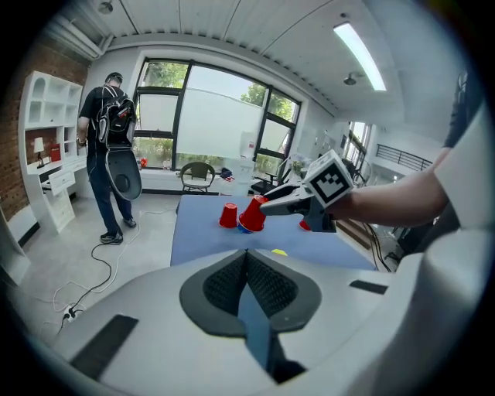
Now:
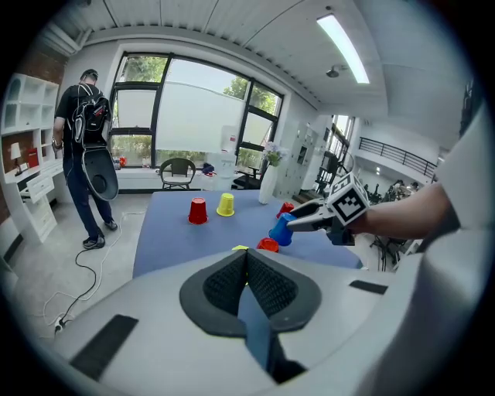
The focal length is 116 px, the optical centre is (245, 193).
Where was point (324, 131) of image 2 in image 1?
[341, 138]
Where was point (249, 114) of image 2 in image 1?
[267, 120]
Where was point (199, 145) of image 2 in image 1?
[217, 150]
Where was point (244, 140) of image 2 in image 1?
[261, 146]
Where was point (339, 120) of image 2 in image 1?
[356, 127]
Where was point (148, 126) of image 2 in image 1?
[170, 130]
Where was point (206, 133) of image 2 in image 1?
[226, 139]
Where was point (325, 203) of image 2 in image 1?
moved
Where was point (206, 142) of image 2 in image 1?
[224, 148]
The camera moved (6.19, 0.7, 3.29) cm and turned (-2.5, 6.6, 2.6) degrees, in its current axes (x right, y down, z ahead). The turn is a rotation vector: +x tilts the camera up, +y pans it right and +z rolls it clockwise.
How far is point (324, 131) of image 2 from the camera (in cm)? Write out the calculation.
Same point in image 1: (341, 138)
Lens distortion: too large to triangulate
Estimated depth ≈ 329.4 cm
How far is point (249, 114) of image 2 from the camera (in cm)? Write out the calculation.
Same point in image 1: (267, 120)
Lens distortion: too large to triangulate
Estimated depth ≈ 235.6 cm
